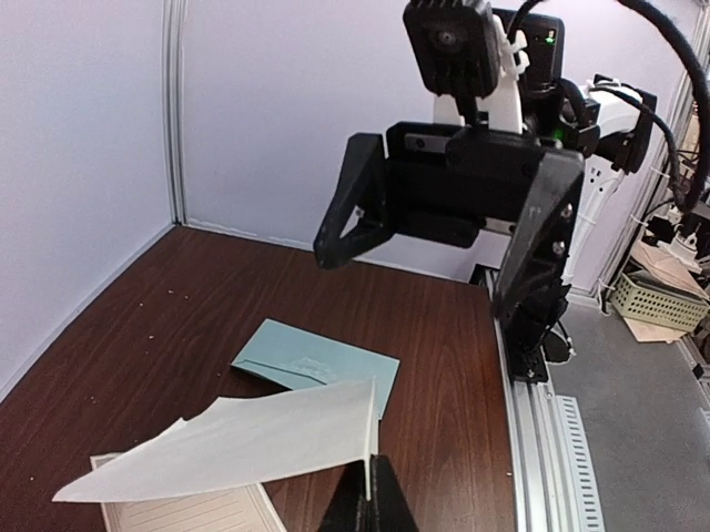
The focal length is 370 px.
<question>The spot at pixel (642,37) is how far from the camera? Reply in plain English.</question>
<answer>The camera sees the spot at pixel (642,37) at a depth of 45.7 centimetres.</answer>
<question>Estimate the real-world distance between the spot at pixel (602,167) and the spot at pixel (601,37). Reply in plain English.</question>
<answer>The spot at pixel (602,167) and the spot at pixel (601,37) sit about 30.6 centimetres from each other.</answer>
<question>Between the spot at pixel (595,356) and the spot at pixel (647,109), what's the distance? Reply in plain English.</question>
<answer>The direct distance between the spot at pixel (595,356) and the spot at pixel (647,109) works out to 45.5 centimetres.</answer>
